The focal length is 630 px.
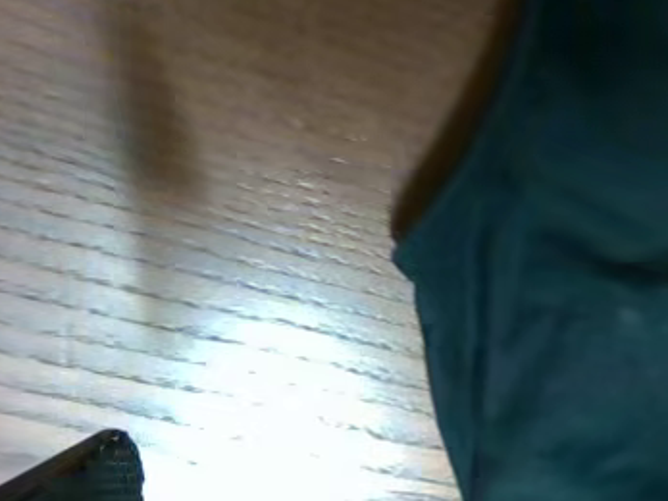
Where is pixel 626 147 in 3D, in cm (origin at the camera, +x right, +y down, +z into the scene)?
(7.3, -2.6, 14.8)

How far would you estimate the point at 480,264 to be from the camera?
0.500 ft

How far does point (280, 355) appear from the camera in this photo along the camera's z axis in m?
0.16

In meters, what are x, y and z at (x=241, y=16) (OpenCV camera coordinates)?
(-0.019, -0.049, 0.135)

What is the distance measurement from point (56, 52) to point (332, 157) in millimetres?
59

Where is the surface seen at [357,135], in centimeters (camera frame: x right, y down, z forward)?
(0.6, -2.6, 14.4)

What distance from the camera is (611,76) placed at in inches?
5.63

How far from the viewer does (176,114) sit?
140 mm

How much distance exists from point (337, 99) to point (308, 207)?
25 mm

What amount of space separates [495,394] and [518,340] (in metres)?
0.02

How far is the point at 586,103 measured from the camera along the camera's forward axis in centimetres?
14.4

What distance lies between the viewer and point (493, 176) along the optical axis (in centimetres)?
14.8

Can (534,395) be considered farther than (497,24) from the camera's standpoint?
Yes

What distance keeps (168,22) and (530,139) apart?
8.5 centimetres

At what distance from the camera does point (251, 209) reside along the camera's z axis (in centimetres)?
14.7

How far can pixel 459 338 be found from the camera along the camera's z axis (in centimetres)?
15.6

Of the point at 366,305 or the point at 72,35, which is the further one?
the point at 366,305

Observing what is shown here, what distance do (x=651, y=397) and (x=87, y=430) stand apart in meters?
0.15

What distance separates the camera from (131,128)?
140 millimetres

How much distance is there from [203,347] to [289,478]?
4.3 centimetres
